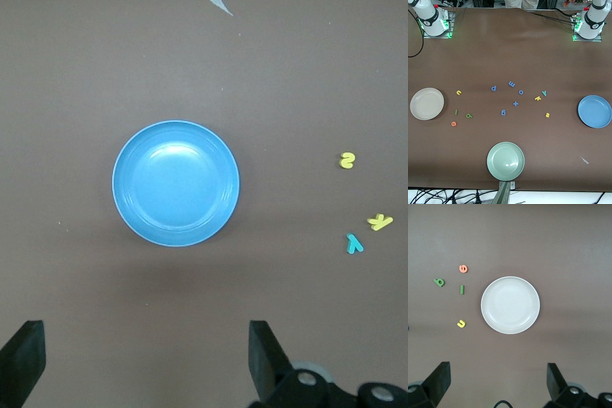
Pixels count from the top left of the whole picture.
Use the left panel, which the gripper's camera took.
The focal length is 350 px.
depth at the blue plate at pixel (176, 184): 56.0 cm
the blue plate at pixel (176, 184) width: 19.9 cm
